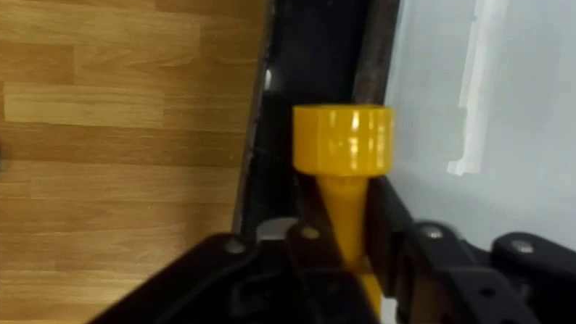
farther-by point (x=349, y=67) vs point (x=412, y=240)	6 cm.
line length point (x=484, y=214) to point (x=348, y=143)	7 cm.
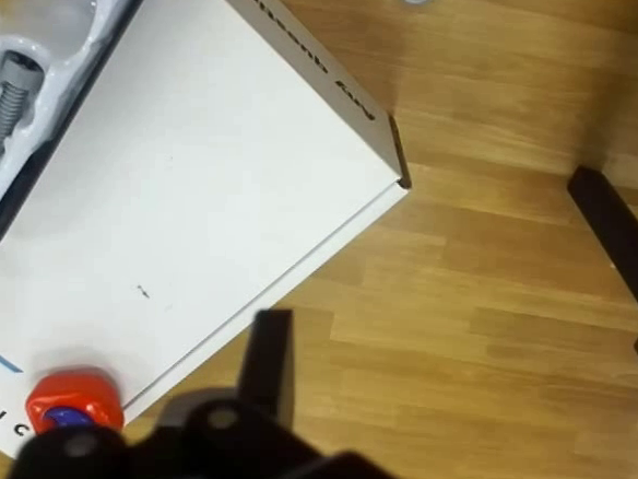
farther-by point (x=204, y=314) vs point (x=131, y=103)	7 cm.
line length point (x=204, y=314) to point (x=28, y=305)	11 cm.
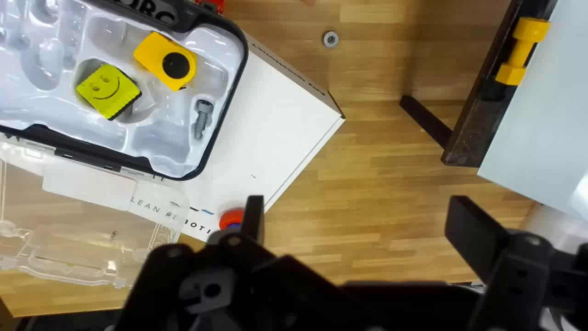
farther-by point (x=227, y=39) vs point (x=190, y=309)	28 cm.
line length point (x=389, y=128) to point (x=41, y=264)	71 cm.
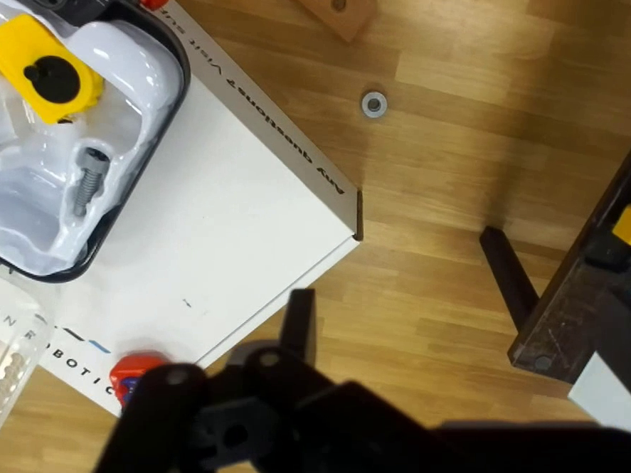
farther-by point (x=490, y=126) vs point (x=95, y=208)	11 cm.
line length point (x=628, y=273) to point (x=561, y=294)	5 cm.
